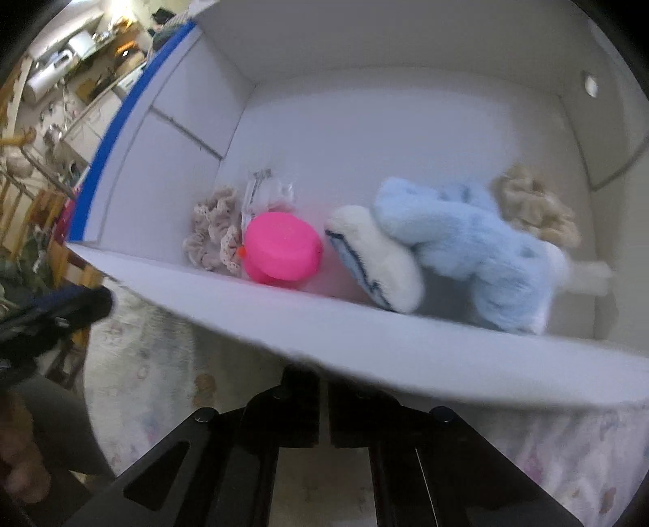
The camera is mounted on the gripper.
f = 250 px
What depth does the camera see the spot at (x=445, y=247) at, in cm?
About 8.7cm.
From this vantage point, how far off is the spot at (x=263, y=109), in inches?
About 7.9in.
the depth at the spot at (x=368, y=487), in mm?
About 100mm.
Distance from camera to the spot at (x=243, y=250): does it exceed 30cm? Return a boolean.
False
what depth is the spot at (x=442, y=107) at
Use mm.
About 140mm.
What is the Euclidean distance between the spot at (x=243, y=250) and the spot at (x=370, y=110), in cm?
About 14.4cm.
